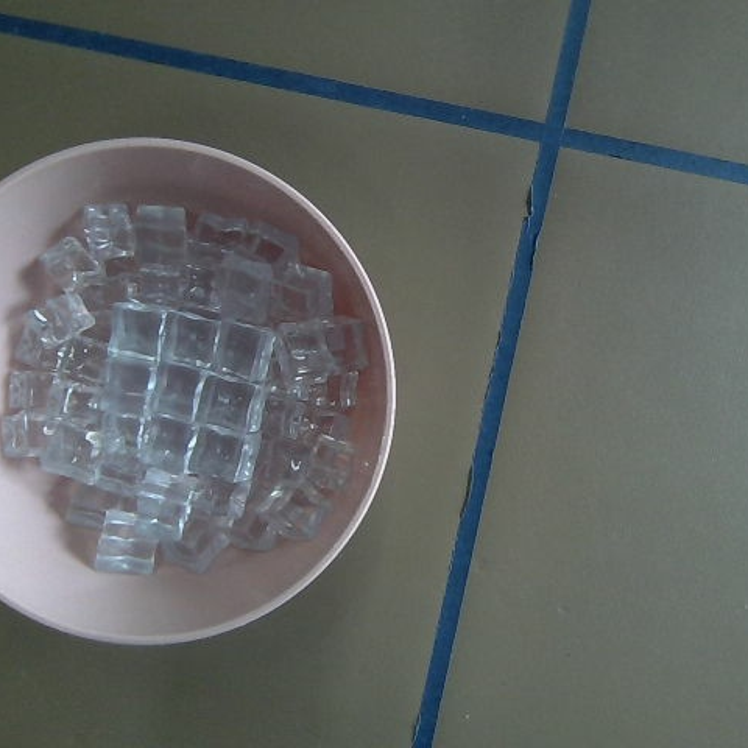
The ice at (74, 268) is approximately 0.9 inches in width.
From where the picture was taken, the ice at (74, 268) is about 13.1 inches away.
